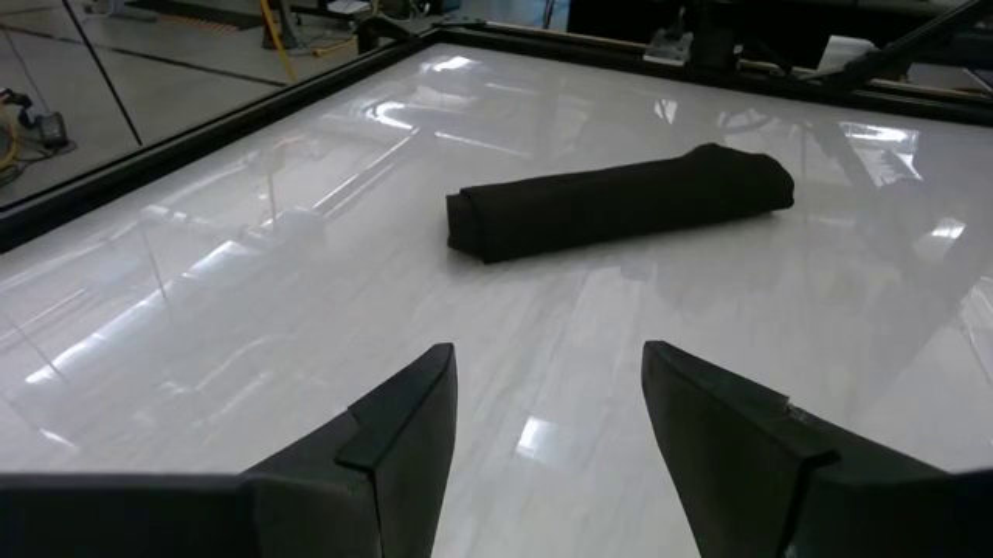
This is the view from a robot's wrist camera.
[request] Is the black cloth at x=543, y=214 more than 10 centimetres wide, edge to edge? Return a boolean.
[reply] False
[request] Can you tell how far the black cloth at x=543, y=214 is from the camera?
[reply] 33.3 centimetres
